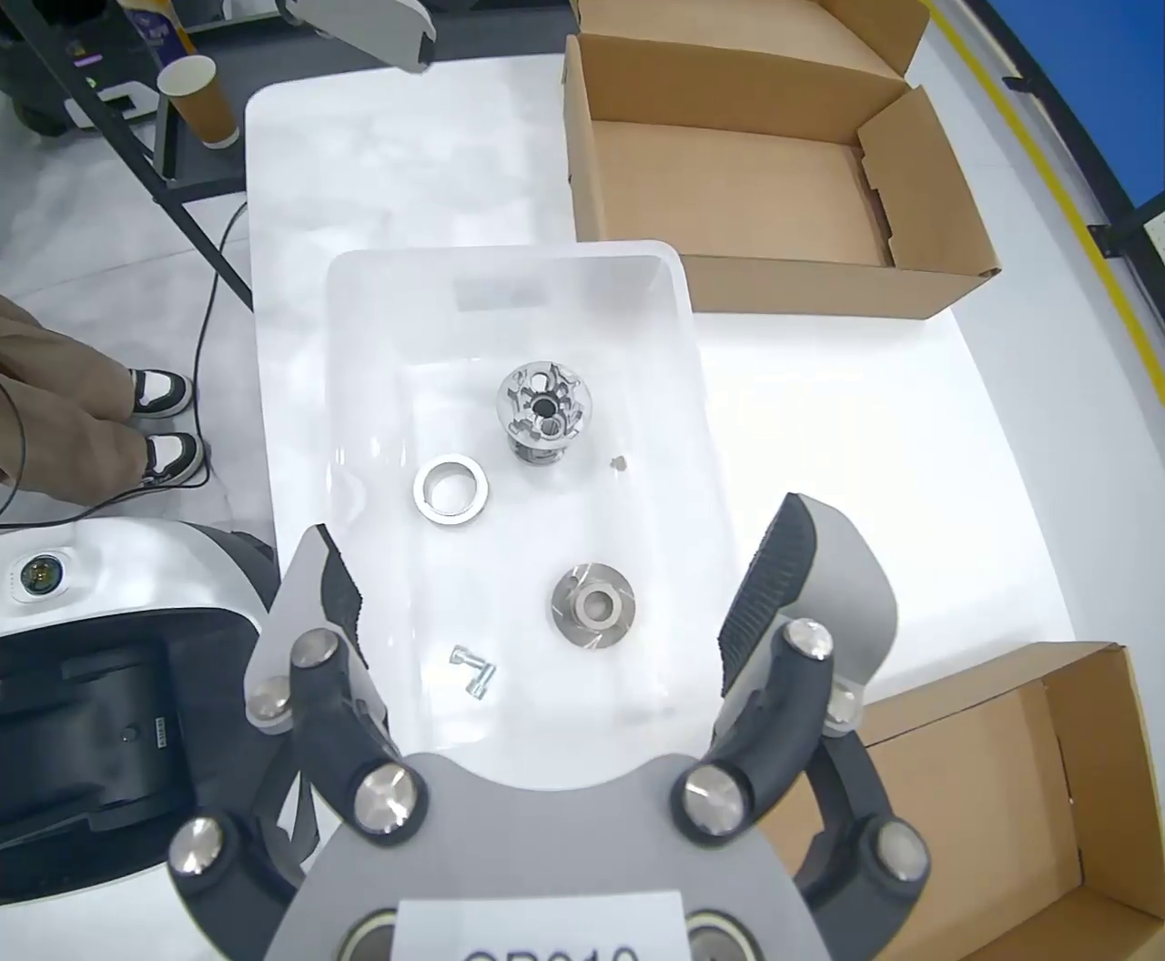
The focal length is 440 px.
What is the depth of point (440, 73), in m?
0.405
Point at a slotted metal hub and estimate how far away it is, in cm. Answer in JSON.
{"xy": [543, 409], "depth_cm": 26.3}
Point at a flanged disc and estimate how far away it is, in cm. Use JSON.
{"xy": [592, 605], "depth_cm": 27.8}
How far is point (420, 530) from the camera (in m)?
0.288
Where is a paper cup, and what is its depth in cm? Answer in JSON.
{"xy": [197, 99], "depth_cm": 51.9}
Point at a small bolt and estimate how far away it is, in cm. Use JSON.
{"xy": [479, 686], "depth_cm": 26.6}
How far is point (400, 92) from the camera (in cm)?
39.2
